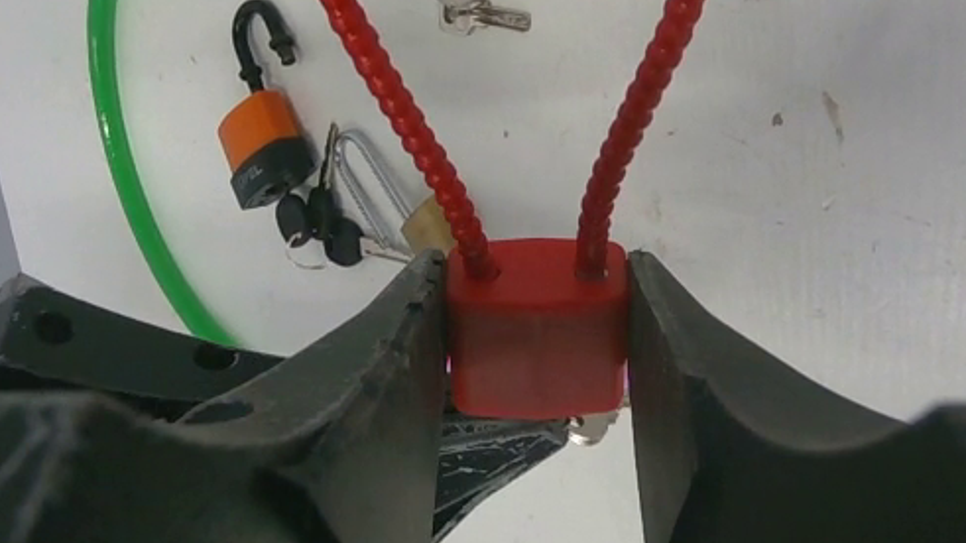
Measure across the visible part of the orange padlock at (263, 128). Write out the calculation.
Physical span ≈ 9.1 cm
Edges: (242, 5), (276, 198)
Span in the image = sqrt((276 - 242)^2 + (198 - 5)^2) = 196 px
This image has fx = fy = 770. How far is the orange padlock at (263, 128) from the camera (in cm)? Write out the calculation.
Depth = focal length * physical span / span in the image = 770 * 9.1 / 196 = 35.8 cm
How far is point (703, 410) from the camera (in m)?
0.077
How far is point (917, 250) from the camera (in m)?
0.215
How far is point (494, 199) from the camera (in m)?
0.299
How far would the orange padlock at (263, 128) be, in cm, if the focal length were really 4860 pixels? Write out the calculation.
Depth = focal length * physical span / span in the image = 4860 * 9.1 / 196 = 225.6 cm
